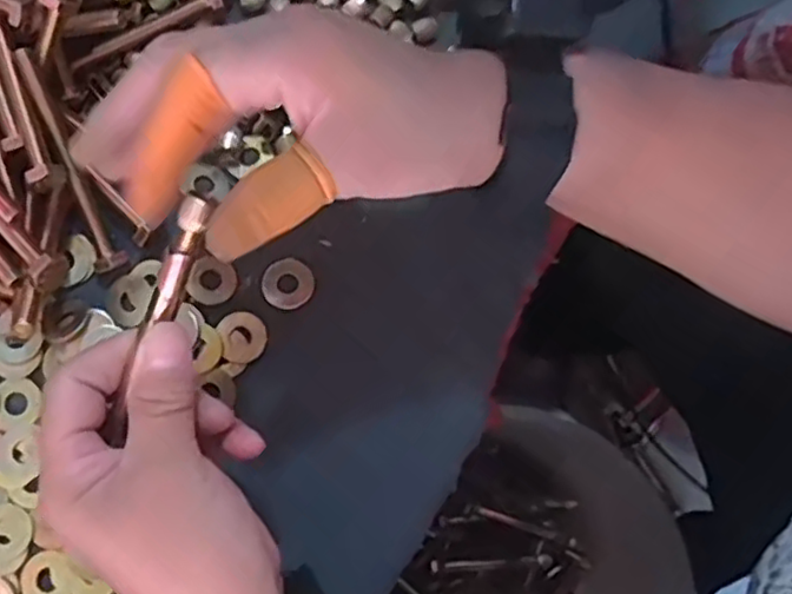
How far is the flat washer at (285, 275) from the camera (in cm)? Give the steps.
Edge pixels: (260, 284), (315, 284)
True size ≈ 2.6 cm
Size in pixels = 315 - 260 = 55 px
Focal length ≈ 760 px
Distance = focal length · true size / size in pixels = 760 · 2.6 / 55 = 35.9 cm
